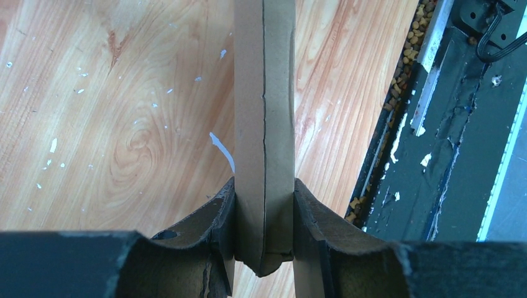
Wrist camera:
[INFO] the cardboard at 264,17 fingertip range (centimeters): 8
